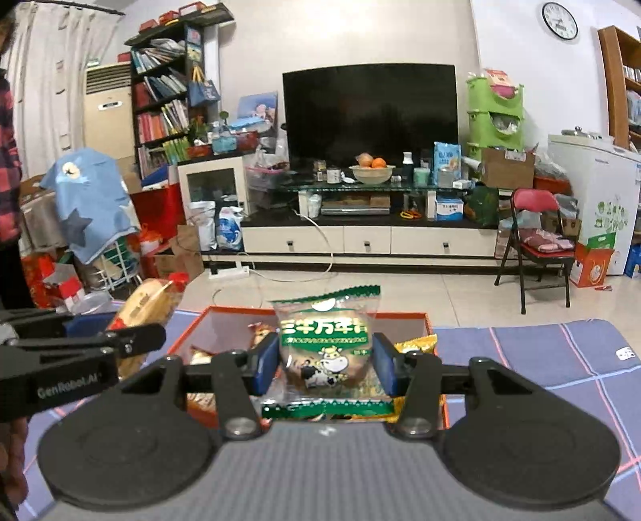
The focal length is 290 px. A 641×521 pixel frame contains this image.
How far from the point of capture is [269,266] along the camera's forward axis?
1722mm

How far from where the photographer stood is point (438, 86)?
4.544 feet

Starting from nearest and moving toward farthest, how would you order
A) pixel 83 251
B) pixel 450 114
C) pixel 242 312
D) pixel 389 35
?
pixel 242 312 → pixel 83 251 → pixel 450 114 → pixel 389 35

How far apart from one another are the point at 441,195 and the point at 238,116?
1.55 meters

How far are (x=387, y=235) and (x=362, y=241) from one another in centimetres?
13.2

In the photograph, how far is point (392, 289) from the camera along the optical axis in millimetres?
1433

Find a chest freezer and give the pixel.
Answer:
(601, 192)

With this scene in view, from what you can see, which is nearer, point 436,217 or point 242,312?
point 242,312

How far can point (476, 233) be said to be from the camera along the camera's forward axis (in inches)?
54.82

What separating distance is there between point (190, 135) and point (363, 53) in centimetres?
132.8

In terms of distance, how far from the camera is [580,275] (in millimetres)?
1236

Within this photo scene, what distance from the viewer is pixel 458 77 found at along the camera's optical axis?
64.15 inches

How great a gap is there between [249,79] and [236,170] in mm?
892

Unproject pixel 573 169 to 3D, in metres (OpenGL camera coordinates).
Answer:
(1.431, 0.573, -1.260)

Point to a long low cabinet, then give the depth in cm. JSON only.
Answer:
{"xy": [365, 239], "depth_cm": 151.8}

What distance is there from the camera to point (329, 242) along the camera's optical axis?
5.107 feet

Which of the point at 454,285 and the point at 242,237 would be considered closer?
the point at 454,285

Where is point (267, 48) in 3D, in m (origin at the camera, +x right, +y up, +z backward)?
(-0.467, 1.621, -1.751)

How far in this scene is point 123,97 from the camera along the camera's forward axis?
5.523 ft
